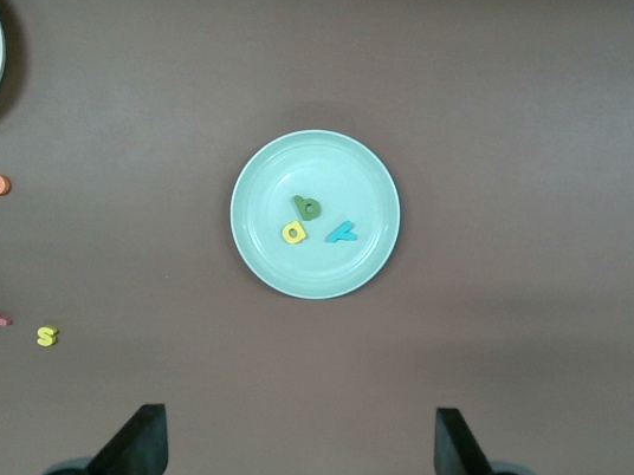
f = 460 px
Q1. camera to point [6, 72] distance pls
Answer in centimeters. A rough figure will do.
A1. 56

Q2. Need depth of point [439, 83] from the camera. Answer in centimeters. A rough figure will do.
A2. 55

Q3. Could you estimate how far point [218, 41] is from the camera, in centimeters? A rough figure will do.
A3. 55

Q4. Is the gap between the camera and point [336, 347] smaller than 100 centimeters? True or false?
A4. true

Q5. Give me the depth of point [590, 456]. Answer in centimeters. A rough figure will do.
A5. 59

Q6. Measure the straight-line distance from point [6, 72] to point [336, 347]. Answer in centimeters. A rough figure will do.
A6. 52

